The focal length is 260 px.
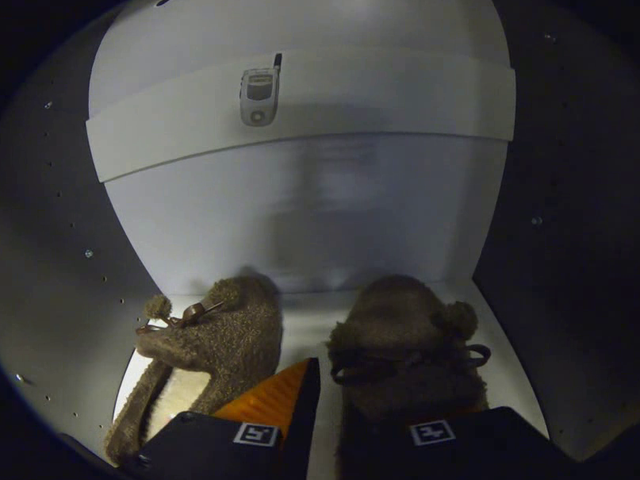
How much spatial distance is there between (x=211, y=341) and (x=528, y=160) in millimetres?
236

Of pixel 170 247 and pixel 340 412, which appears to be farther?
pixel 170 247

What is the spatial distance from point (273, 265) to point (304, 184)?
0.088 meters

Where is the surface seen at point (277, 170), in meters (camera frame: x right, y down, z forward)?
(-0.029, -0.053, 0.167)

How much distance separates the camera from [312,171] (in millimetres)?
166

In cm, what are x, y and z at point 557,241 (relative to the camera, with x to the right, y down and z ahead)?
(13.7, -0.1, 10.5)

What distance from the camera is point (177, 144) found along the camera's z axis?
0.508ft

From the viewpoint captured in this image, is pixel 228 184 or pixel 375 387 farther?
pixel 228 184

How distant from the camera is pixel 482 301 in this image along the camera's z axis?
19.5 centimetres

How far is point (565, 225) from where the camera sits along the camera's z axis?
0.317 ft

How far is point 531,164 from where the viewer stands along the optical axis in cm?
11.8

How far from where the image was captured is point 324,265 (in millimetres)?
218

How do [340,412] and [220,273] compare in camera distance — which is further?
[220,273]

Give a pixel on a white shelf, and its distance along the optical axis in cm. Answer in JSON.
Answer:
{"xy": [388, 107], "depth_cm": 13.6}

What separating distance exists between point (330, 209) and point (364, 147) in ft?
0.184

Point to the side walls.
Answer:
(56, 258)

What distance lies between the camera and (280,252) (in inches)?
8.30

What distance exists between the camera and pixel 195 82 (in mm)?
128

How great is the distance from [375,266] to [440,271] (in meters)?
0.063

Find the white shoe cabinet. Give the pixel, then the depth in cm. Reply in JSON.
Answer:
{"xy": [309, 217], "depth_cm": 18.8}
